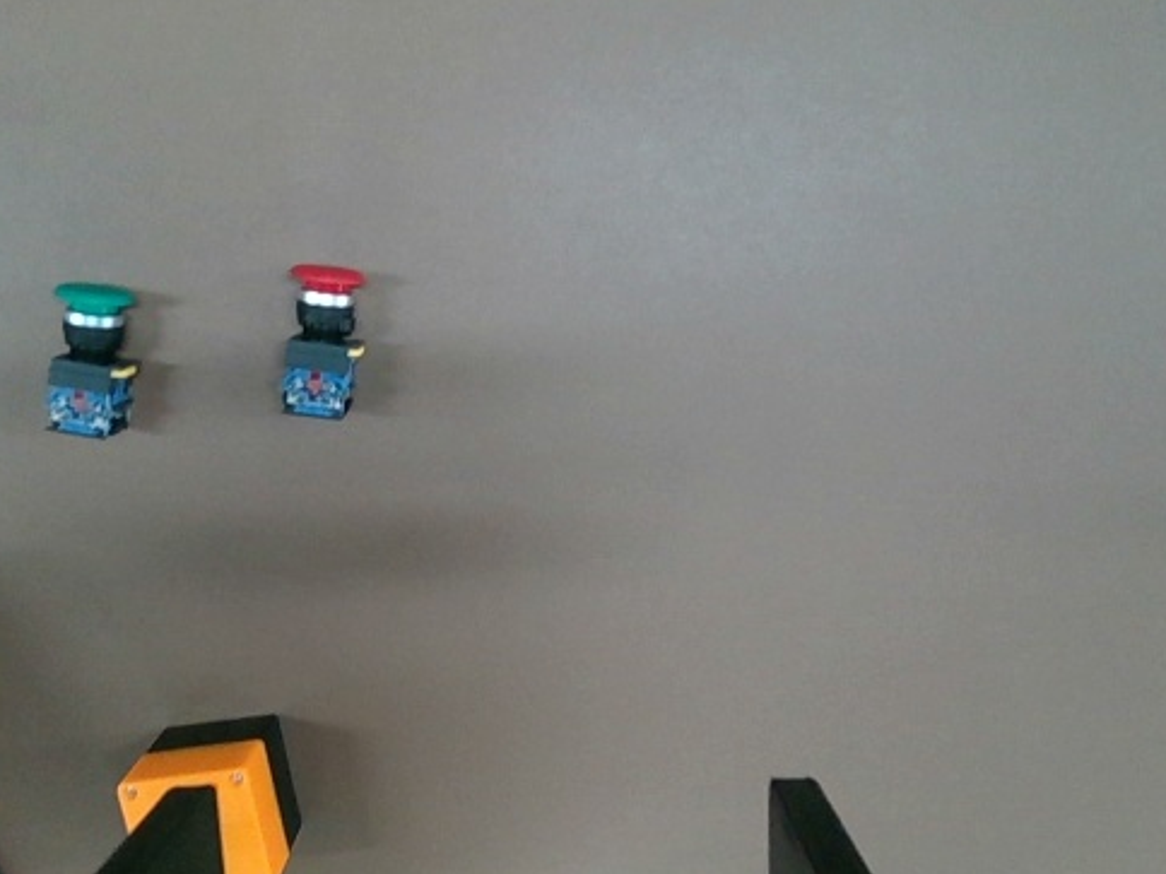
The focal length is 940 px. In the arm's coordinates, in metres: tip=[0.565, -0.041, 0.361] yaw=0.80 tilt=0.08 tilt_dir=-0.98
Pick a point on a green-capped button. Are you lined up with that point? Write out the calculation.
Green-capped button: at (83, 297)
Where the gripper would land: (541, 440)
Offset right in the picture: about -0.233 m
Offset up in the picture: about 0.083 m
Picture right, in the arm's axes = (cos(yaw), sin(yaw)) = (cos(0.80), sin(0.80)) = (0.697, 0.717)
Picture up, in the arm's axes = (-sin(yaw), cos(yaw)) = (-0.717, 0.697)
Move = offset right * picture right + offset up * picture up = -0.233 * (0.697, 0.717) + 0.083 * (-0.717, 0.697) = (-0.222, -0.109) m
Target = tip + move = (0.565, -0.041) + (-0.222, -0.109) = (0.343, -0.150) m
Length of the move = sqrt((-0.222)^2 + (-0.109)^2) = 0.247 m
Lined up (within 0.02 m)? 0.247 >= 0.02, so no
